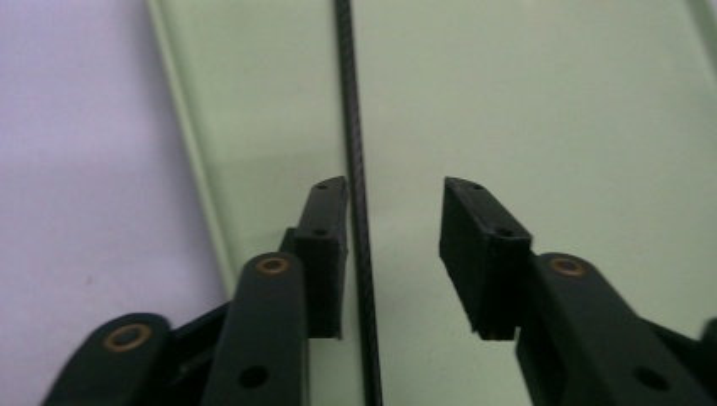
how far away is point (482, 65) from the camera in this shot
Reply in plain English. Looking through the camera, point (482, 65) is about 0.174 m away.
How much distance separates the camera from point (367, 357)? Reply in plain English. Measured from the camera, point (367, 357) is 0.124 m away.
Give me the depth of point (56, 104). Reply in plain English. The range from the camera to point (56, 104) is 0.105 m.
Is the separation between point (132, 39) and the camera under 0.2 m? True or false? True
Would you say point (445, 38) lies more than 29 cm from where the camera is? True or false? False
